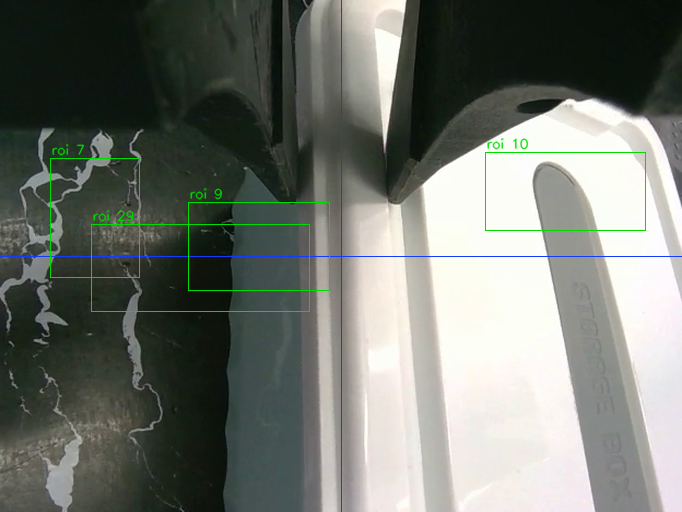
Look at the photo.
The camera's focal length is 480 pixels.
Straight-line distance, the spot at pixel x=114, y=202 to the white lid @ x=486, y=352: 8.0 inches.
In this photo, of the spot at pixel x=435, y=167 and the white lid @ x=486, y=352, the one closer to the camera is the spot at pixel x=435, y=167.
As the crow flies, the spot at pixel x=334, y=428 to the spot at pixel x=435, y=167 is 2.7 inches.
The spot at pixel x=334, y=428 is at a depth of 4.7 inches.
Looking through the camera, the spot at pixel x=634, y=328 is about 7.6 inches away.
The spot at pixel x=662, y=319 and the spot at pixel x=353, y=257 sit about 6.3 inches from each other.
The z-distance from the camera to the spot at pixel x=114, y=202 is 9.7 inches.
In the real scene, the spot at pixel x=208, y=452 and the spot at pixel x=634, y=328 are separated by 8.0 inches, point to point.
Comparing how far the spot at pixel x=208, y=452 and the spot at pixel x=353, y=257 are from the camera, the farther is the spot at pixel x=208, y=452.
